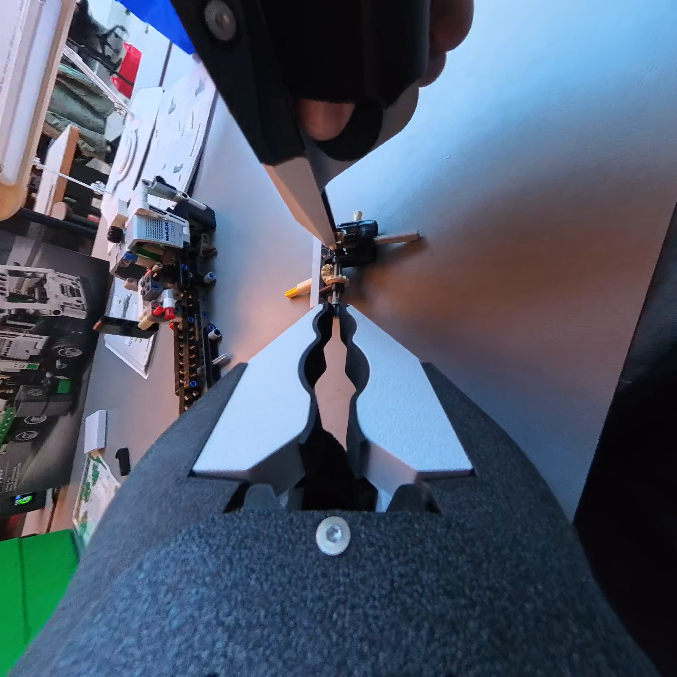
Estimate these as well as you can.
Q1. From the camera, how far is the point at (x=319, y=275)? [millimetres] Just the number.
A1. 163

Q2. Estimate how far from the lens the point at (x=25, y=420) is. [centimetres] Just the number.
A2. 39.6

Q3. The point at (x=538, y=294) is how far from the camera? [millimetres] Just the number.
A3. 110

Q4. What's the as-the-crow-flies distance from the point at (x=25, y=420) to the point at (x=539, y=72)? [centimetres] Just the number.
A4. 63.2

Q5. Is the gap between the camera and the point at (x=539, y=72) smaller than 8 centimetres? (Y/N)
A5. N

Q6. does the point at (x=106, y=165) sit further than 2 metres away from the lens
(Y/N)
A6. Y

